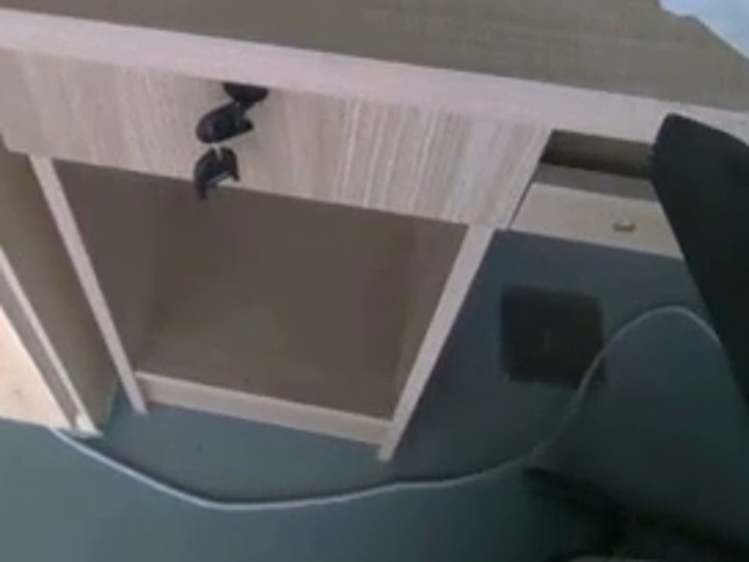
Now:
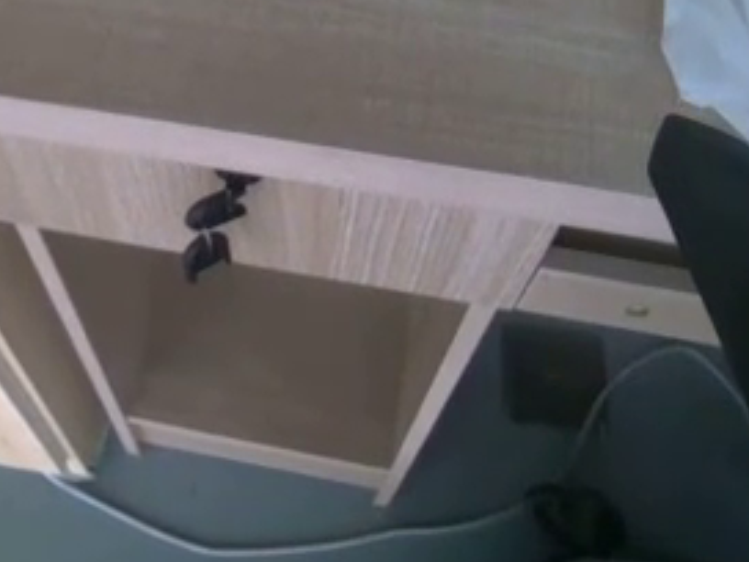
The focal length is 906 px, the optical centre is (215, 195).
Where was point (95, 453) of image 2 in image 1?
[104, 410]
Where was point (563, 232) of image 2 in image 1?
[554, 140]
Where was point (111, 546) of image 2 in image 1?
[120, 501]
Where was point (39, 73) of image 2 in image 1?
out of view
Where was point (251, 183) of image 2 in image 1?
[258, 97]
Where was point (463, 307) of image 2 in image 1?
[462, 229]
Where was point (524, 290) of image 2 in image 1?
[518, 208]
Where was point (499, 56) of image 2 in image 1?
out of view
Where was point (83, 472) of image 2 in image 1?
[92, 429]
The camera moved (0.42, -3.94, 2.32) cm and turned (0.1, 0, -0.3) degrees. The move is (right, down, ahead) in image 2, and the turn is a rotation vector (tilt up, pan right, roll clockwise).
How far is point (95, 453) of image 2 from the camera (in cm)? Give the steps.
In image 1: (104, 410)
Lens distortion: small
Without the rotation = (104, 410) rotated by (-0.1, 0, 0.3) degrees = (103, 411)
Disparity in y = 411 - 453 = -42 px
Pixels from centre = 411 - 195 = 216 px
Depth = (focal length * move down - pixels from centre * move ahead) / disparity = (906 * (-3.94) - 216 * 2.32) / (-42) = (-3569.64 - 501.12) / (-42) = -4070.76 / (-42) = 96.9 cm
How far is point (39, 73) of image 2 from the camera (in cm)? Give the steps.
In image 1: out of view, so can't triangulate
Depth by eye: about 37.0 cm
